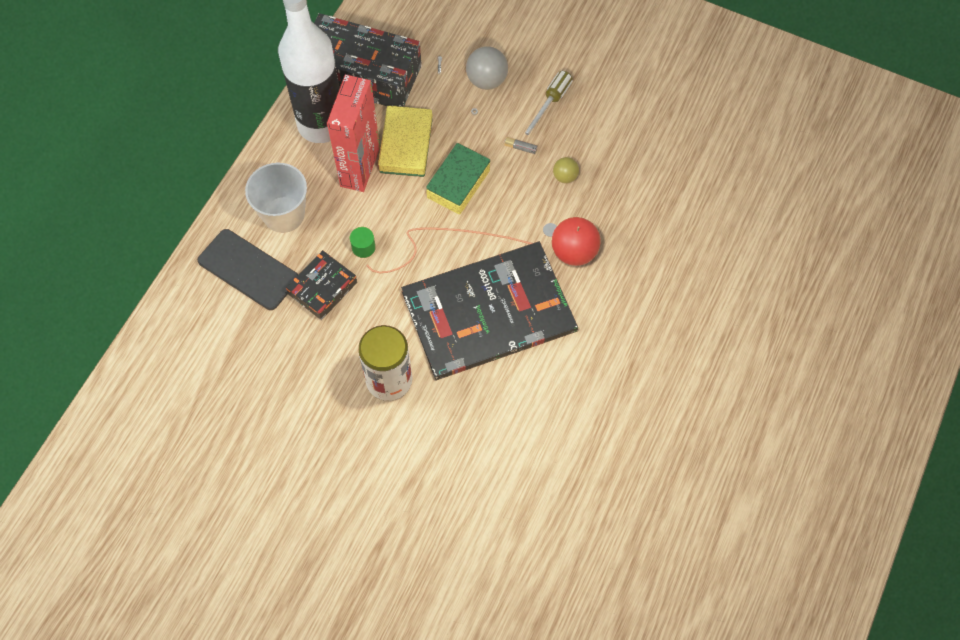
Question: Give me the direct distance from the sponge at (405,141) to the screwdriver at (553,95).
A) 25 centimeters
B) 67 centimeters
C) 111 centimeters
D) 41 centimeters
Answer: A) 25 centimeters

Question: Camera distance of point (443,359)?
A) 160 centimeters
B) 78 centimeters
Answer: A) 160 centimeters

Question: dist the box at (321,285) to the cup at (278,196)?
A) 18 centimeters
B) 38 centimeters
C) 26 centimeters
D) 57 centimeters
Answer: A) 18 centimeters

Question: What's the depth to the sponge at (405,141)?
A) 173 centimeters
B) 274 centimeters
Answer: A) 173 centimeters

